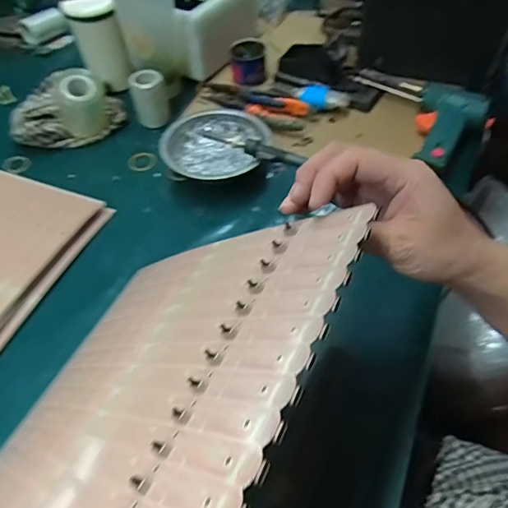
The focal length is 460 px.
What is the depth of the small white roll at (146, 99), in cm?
60.4
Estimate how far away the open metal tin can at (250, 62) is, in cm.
66.1
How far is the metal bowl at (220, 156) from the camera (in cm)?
56.4
